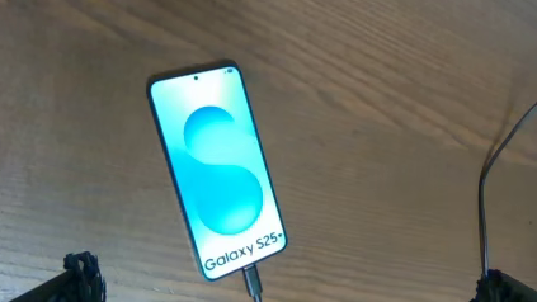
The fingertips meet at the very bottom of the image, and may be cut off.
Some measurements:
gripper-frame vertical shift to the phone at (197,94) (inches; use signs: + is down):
1.1
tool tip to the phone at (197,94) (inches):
9.4
